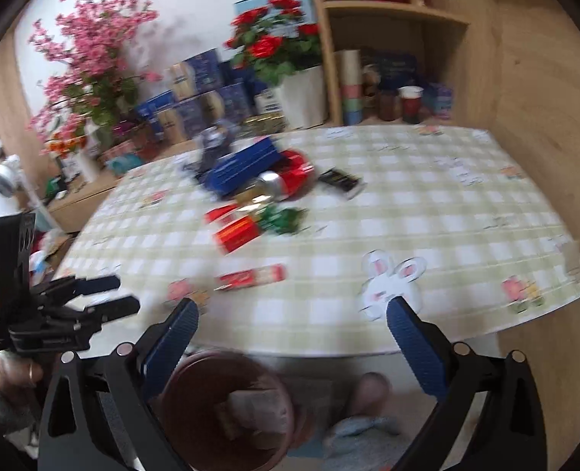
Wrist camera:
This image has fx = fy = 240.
Now determine: the spot at column 339, row 238 or the spot at column 386, row 156, which is farther from the camera?
the spot at column 386, row 156
Between the spot at column 250, row 288 and the spot at column 463, row 187, which is nearer the lens?
the spot at column 250, row 288
depth from camera for the spot at column 355, row 273
Round it. Write numbers in words.
twenty-seven centimetres
Tell me how far into the scene the spot at column 321, row 397 sits, measured from the camera. Round it. Write numbers in words.
fifty-one centimetres
how far the spot at column 386, row 156 from the spot at column 321, row 397
Round it. Write numbers in words.
sixty-one centimetres
What depth does the camera see the spot at column 109, row 317 at? Round it. Write numbers in words.
fourteen centimetres
